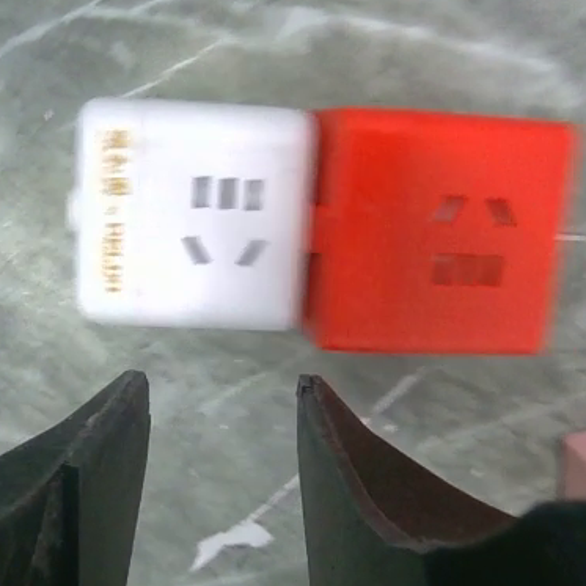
- the red cube socket at (x=440, y=209) aperture needed: 5.9 cm
